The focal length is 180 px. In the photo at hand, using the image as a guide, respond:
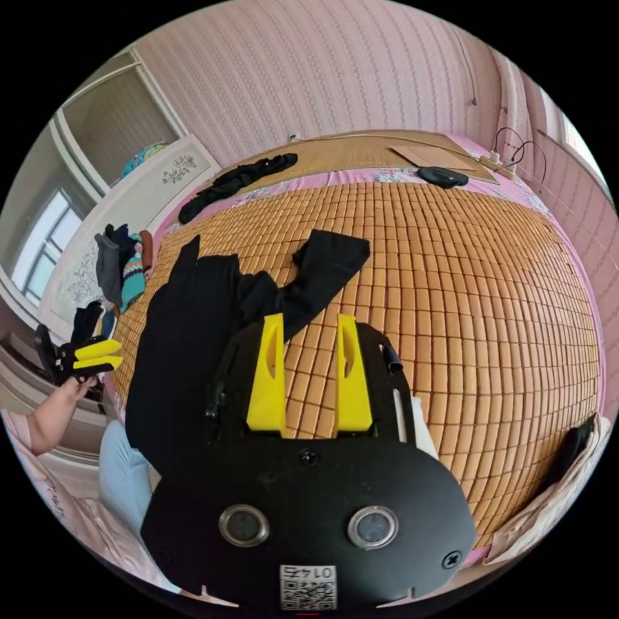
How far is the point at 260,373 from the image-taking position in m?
0.08

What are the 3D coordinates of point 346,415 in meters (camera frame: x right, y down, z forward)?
(0.013, 0.037, 0.061)

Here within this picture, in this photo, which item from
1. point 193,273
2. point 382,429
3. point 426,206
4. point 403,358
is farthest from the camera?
point 193,273

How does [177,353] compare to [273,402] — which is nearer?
[273,402]

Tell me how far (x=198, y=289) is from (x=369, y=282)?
422mm

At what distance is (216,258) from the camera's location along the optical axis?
0.44 metres

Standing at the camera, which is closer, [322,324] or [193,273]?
[322,324]

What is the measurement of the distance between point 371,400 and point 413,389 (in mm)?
174

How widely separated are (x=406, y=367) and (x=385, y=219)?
1.035 ft

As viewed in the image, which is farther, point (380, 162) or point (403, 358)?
point (380, 162)

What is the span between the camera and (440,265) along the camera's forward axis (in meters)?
0.26

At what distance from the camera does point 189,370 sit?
1.082ft

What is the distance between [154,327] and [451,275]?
72.9cm

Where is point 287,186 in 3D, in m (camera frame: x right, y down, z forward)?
(-0.092, -0.503, 0.589)

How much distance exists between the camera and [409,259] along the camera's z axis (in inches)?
11.10

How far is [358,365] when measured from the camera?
0.08m

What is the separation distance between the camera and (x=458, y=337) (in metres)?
0.20

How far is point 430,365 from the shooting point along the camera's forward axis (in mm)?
198

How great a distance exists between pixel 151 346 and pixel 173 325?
0.11m

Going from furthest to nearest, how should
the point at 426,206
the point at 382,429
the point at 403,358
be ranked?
the point at 426,206 > the point at 403,358 > the point at 382,429

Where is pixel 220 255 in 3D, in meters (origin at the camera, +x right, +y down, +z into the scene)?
(-0.248, -0.164, 0.439)

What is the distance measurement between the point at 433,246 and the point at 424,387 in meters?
0.26

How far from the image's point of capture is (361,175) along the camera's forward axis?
1.635ft
